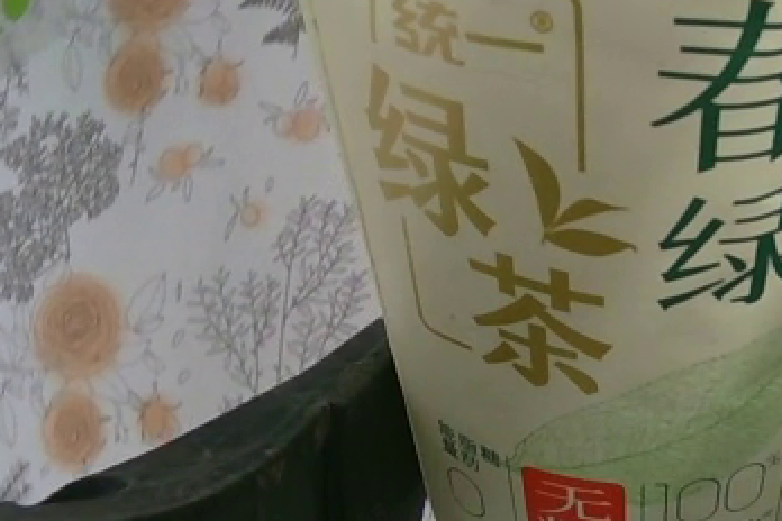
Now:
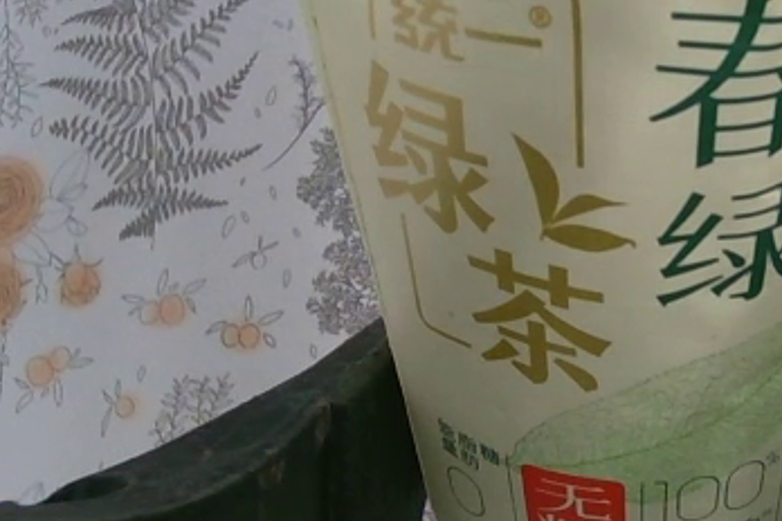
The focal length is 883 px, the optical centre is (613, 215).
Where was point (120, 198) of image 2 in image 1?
[269, 6]
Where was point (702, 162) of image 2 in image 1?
moved
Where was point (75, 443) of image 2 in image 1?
[201, 248]
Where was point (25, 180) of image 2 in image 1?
out of view
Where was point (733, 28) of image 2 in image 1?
moved
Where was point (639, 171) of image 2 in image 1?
moved
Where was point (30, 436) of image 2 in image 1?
[160, 233]
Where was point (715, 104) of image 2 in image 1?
moved
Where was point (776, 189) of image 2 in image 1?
moved
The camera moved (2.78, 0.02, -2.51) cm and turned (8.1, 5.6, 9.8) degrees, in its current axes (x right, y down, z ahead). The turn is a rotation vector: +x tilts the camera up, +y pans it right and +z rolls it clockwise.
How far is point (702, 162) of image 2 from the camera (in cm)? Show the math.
Same point in image 1: it moved, so can't triangulate
Depth: about 7.1 cm
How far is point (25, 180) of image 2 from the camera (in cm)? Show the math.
Same point in image 1: out of view, so can't triangulate
Depth: about 38.6 cm
